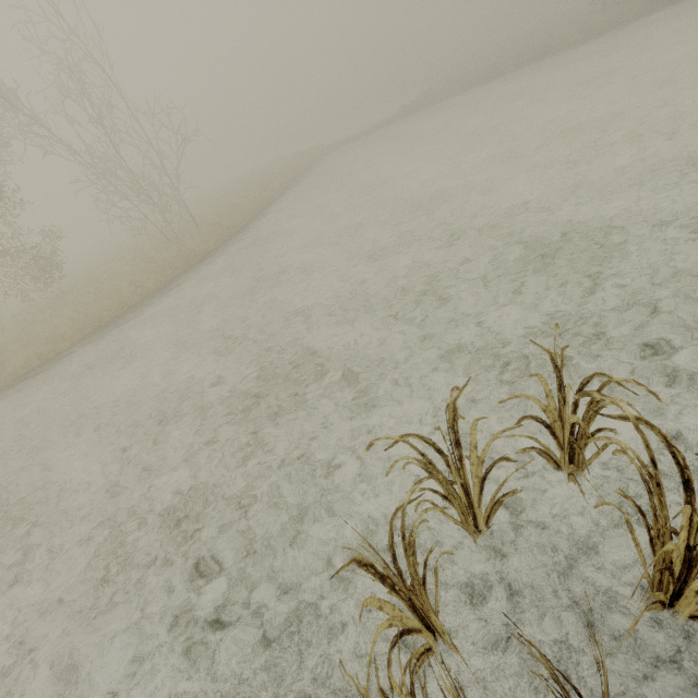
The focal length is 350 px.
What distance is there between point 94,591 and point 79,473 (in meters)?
2.71

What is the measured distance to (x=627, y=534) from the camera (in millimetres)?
2631

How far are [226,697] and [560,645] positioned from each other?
2.55 metres

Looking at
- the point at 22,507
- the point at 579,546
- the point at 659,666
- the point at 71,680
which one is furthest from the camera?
the point at 22,507

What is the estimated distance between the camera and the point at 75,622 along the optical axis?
12.5ft

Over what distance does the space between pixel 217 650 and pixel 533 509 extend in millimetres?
3021

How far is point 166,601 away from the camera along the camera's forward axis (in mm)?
3604

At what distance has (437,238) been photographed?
8.16 metres

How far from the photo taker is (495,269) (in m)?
6.16

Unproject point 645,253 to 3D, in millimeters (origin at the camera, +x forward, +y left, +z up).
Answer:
(5031, -4269, 1376)

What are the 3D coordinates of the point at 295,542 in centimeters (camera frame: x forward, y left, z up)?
(358, 55, -199)

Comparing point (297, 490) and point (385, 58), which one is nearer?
point (297, 490)

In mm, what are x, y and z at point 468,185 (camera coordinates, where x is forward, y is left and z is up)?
(10273, -3515, 4800)

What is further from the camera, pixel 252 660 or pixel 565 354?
pixel 565 354

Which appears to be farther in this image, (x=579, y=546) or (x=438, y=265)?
(x=438, y=265)

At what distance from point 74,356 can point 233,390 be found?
27.3 feet

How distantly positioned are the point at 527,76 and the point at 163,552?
2946 centimetres

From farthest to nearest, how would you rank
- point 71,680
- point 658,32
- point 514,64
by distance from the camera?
point 514,64 → point 658,32 → point 71,680

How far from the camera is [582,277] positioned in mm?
5133

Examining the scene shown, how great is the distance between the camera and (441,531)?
3.14 meters

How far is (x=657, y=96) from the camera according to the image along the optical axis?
1025 centimetres

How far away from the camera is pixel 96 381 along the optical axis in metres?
8.96
